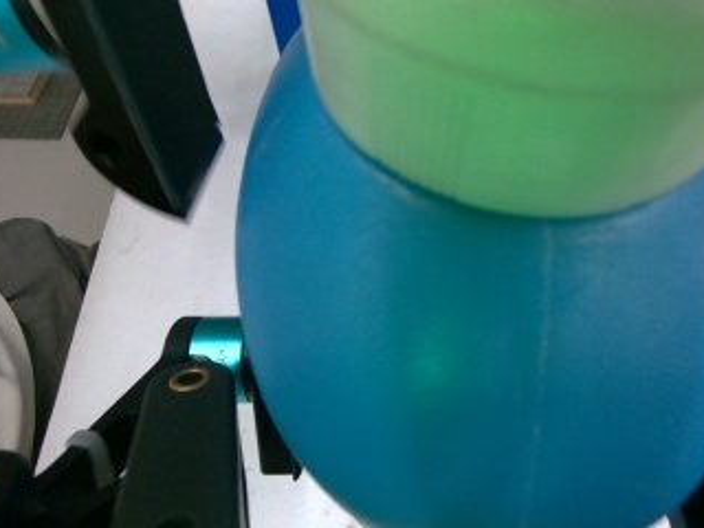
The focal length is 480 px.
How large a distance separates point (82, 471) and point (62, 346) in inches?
14.04

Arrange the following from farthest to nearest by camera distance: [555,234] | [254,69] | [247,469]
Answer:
[254,69] → [247,469] → [555,234]

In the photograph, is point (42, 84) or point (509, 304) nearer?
point (509, 304)

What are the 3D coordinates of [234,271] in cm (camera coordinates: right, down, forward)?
(-8.0, 0.5, 33.5)

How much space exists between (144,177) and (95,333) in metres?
0.302

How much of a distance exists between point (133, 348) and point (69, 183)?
3.522 ft

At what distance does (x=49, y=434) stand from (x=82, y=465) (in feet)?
0.946

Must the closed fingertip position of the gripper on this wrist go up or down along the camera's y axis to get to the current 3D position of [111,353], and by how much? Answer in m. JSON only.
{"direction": "down", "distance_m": 0.051}

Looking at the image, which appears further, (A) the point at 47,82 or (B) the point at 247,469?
(A) the point at 47,82

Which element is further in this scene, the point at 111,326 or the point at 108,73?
the point at 111,326

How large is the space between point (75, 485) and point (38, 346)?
362 mm

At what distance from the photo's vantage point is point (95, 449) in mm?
62

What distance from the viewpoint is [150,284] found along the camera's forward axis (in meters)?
0.336

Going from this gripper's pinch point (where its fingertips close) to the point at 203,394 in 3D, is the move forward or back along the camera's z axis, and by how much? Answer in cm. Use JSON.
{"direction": "back", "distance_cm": 4.8}

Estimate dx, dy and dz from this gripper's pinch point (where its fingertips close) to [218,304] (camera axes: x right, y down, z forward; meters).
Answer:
(-0.104, 0.021, 0.213)

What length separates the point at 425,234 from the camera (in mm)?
47

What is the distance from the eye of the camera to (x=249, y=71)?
0.422 metres

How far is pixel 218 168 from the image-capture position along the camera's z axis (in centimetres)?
37.6

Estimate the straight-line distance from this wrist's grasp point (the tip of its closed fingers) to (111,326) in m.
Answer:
0.277

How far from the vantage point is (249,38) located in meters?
0.441

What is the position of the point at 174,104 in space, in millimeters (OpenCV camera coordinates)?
(-23, -21, 63)

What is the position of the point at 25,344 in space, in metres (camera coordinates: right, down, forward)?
(-0.233, 0.057, 0.354)

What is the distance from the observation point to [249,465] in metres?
0.277

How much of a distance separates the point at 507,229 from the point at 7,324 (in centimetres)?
40.4

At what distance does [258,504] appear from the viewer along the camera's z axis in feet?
0.882

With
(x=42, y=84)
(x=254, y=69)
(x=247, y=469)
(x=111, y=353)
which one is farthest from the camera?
(x=42, y=84)

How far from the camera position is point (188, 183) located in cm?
6.6
